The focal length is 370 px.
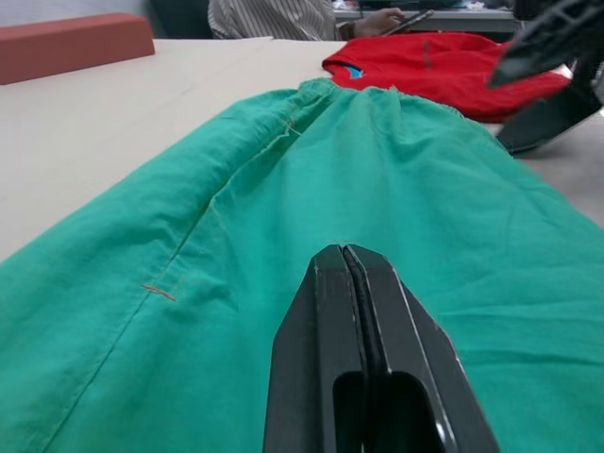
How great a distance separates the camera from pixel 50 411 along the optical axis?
7.9cm

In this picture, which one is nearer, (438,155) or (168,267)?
(168,267)

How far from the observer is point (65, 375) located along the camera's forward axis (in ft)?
0.28

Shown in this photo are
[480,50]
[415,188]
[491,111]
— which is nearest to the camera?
[415,188]

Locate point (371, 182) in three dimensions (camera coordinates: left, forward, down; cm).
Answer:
(-3.1, 16.8, -1.9)

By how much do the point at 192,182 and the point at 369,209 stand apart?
0.07m

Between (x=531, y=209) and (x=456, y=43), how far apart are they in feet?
1.27

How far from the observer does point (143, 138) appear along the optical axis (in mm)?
314

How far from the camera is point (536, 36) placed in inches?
7.55

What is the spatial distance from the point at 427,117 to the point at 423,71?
0.645 ft

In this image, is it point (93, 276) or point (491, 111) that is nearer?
point (93, 276)

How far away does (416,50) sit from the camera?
447 mm

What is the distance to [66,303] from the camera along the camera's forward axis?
9.9cm

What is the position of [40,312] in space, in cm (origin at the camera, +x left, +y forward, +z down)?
(6.9, 9.7, 2.3)

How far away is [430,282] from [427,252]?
0.050 feet

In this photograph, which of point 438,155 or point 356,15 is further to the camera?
point 356,15

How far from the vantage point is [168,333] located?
97 millimetres

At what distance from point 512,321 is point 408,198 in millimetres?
71

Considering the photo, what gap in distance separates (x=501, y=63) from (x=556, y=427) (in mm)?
190

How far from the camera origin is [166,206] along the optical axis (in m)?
0.13

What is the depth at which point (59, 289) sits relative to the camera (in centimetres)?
10.2

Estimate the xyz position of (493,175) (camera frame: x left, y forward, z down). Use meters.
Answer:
(-0.091, 0.176, -0.024)

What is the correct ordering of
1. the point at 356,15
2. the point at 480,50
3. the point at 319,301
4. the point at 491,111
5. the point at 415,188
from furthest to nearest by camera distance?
the point at 356,15 > the point at 480,50 > the point at 491,111 > the point at 415,188 > the point at 319,301
